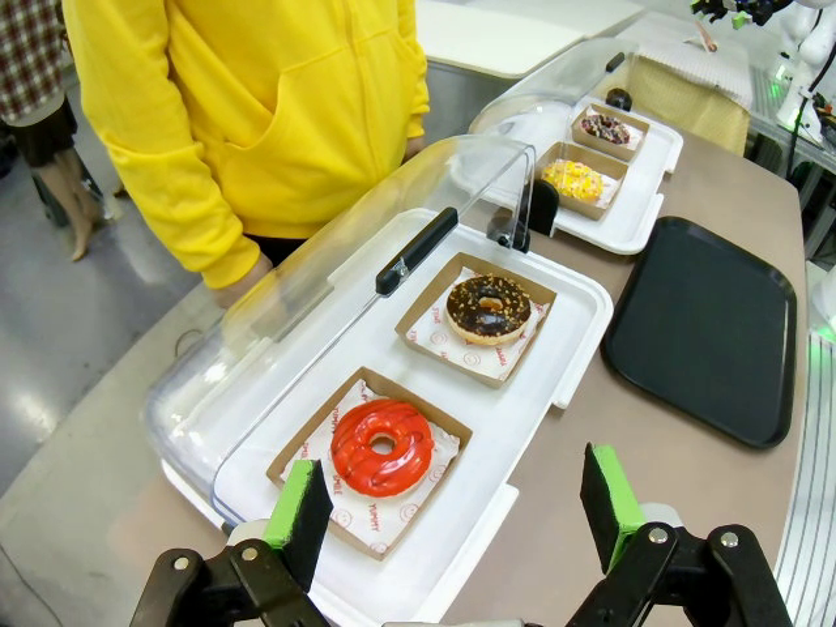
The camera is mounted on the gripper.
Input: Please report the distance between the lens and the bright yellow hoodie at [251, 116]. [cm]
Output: roughly 47.1 centimeters
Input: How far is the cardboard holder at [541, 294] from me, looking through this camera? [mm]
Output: roughly 539 millimeters
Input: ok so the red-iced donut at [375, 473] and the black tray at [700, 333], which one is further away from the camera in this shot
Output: the black tray
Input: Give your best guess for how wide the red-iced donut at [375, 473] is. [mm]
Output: roughly 88 millimeters
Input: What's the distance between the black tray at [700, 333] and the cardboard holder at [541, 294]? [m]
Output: roughly 0.221 meters
